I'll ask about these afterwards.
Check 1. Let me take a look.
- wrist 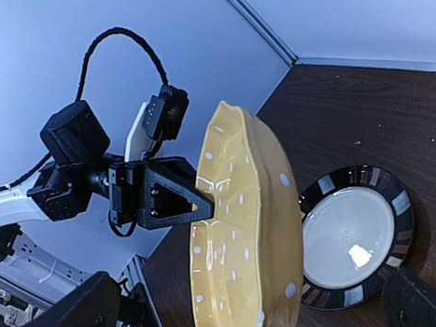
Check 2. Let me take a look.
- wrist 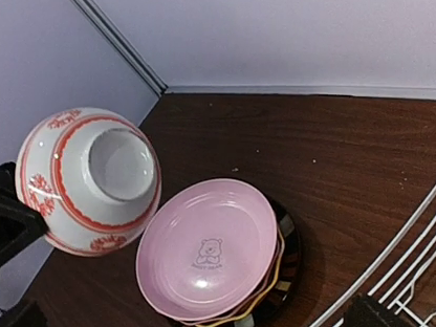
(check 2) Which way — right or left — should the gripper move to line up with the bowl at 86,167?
left
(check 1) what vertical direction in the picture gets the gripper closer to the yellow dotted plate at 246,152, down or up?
up
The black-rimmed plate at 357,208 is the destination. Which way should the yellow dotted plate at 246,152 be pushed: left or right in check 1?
right
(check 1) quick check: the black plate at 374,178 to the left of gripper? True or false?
False
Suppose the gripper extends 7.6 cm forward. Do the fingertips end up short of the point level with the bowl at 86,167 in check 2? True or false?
True
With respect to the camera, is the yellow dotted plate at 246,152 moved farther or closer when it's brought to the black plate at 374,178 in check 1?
farther
